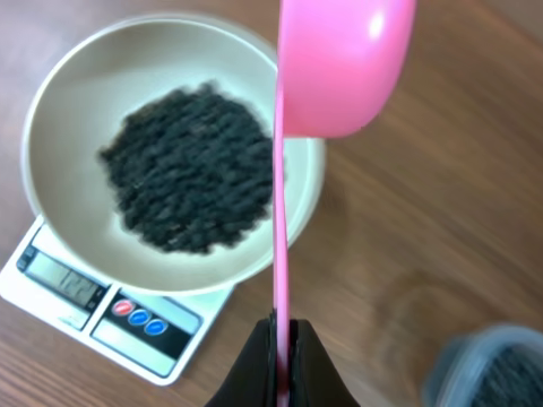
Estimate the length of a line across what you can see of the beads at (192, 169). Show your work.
Physical size: about 11.5 cm
Edges: (166, 95), (219, 244)
Size in the image = sqrt((219 - 166)^2 + (244 - 95)^2) = 158 px
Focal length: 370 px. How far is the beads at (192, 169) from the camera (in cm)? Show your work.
Distance from the camera = focal length * physical size / size in the image = 370 * 11.5 / 158 = 26.9 cm
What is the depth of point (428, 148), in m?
0.355
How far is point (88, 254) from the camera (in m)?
0.210
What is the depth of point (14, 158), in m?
0.294
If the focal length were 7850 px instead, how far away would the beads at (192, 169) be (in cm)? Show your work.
Distance from the camera = focal length * physical size / size in the image = 7850 * 11.5 / 158 = 571.4 cm
